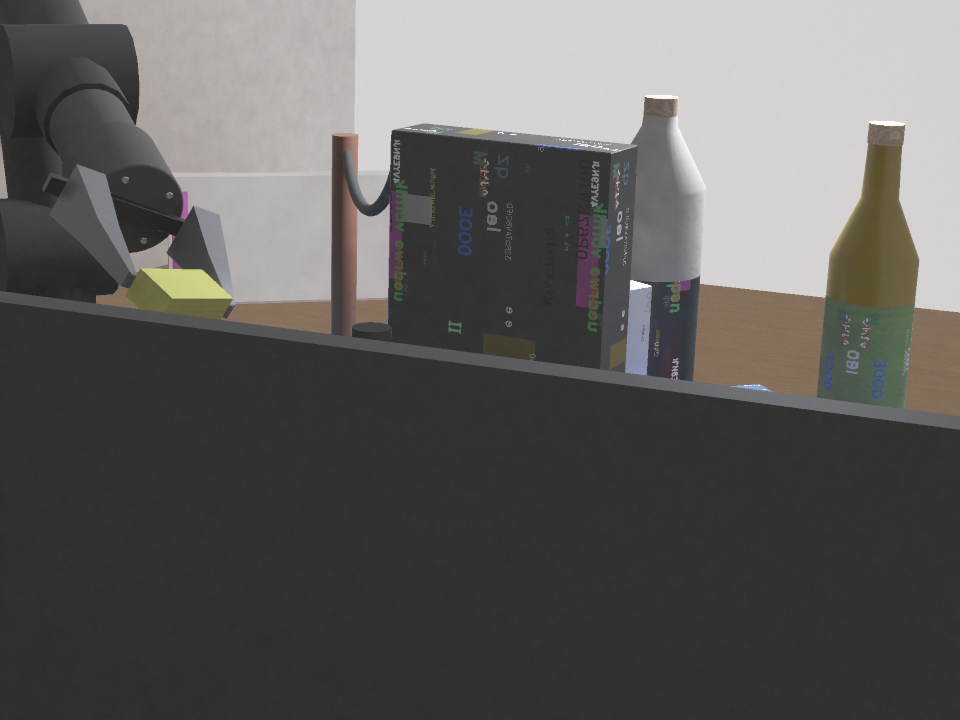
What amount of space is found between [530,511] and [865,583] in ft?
0.52

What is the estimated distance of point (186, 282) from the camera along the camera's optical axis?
1.04 metres

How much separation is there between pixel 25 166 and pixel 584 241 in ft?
1.53

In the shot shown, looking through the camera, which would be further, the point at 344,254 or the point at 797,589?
the point at 344,254

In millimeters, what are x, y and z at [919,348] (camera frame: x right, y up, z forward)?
(1370, 36, 5188)

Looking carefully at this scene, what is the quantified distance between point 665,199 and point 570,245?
0.20m

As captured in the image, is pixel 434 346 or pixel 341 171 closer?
pixel 434 346

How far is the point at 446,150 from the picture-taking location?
51.03 inches

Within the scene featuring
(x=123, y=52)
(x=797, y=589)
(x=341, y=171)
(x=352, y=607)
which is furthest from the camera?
(x=341, y=171)

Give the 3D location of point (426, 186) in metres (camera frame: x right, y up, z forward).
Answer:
(-0.042, 0.137, 1.312)

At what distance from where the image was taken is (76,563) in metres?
0.90

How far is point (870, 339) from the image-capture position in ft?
4.66

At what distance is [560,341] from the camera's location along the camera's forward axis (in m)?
1.29

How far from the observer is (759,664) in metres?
0.77

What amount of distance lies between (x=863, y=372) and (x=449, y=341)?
1.204 feet

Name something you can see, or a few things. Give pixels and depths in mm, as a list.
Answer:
- bottle [871,286]: 1409 mm

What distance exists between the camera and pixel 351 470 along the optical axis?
0.82m

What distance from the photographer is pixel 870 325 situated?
4.650ft
